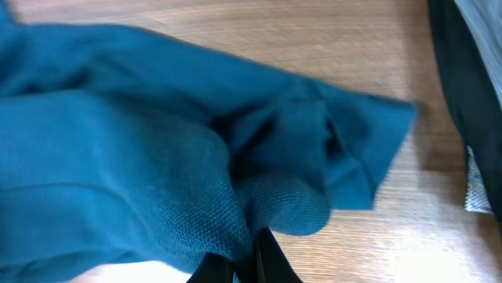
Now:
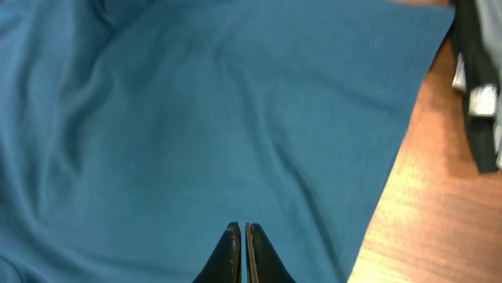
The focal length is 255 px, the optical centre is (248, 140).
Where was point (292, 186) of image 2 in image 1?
out of view
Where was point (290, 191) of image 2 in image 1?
out of view
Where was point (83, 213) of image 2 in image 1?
out of view
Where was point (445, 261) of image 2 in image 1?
out of view
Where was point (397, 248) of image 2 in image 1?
out of view
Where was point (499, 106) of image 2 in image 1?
out of view
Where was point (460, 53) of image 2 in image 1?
[471, 152]
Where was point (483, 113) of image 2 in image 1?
out of view
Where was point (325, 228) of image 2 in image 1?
out of view
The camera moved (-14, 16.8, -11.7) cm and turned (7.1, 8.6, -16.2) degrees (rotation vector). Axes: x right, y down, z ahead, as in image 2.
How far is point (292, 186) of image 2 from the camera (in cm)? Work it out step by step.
Match in image 1: out of view, so can't triangulate
Depth by eye ≈ 32.4 cm
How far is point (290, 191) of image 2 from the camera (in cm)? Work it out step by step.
Match in image 1: out of view, so can't triangulate
Depth by eye ≈ 32.4 cm
